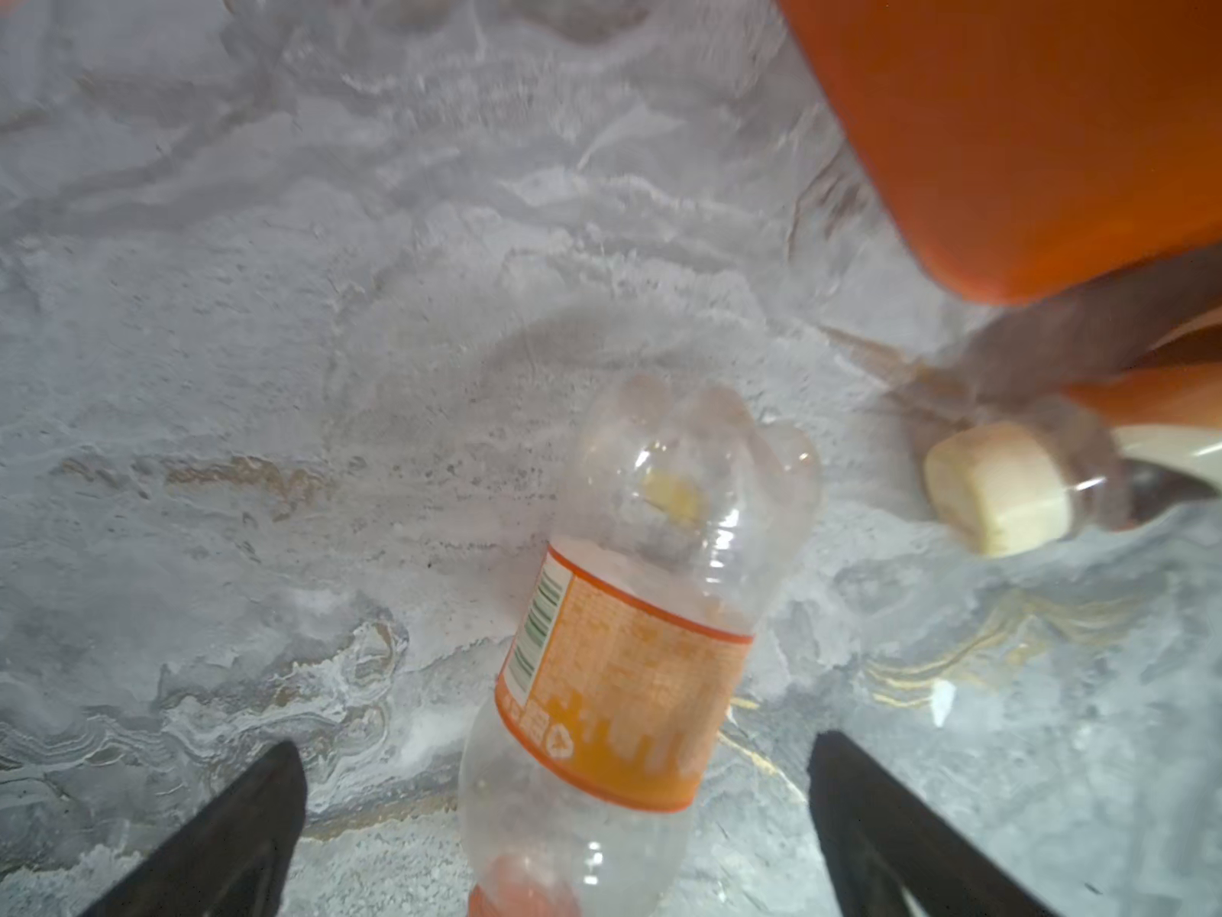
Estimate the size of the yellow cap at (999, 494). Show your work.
Actual size ≈ 3.2 cm
Endpoints: (974, 428), (1022, 552)
Apparent size = sqrt((1022 - 974)^2 + (552 - 428)^2) = 133 px
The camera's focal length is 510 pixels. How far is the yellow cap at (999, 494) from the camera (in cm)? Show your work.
Distance from the camera = focal length * actual size / apparent size = 510 * 3.2 / 133 = 12.3 cm
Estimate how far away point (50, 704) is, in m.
0.205
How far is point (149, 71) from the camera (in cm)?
20.6
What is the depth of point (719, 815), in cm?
16.4
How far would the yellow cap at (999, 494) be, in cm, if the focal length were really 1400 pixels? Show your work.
Distance from the camera = focal length * actual size / apparent size = 1400 * 3.2 / 133 = 33.7 cm
